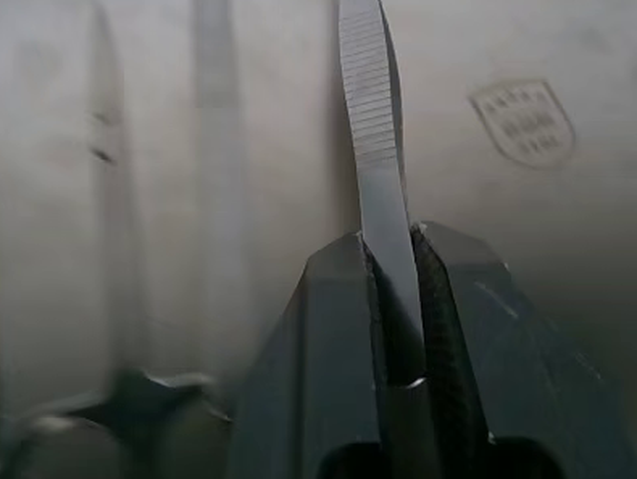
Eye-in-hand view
Of the surface at (145, 331) and the surface at (536, 16), the more remote from the camera is the surface at (536, 16).
Between the surface at (536, 16) and the surface at (247, 144), the distance is 7.7 cm.
Measured from the camera, the surface at (129, 324) is 10.7 cm away.
In the real scene, the surface at (129, 324) and the surface at (145, 331) are separated by 0.3 cm, point to point.
How much farther the surface at (145, 134) is than the surface at (447, 268) from the camera: 4.5 cm.
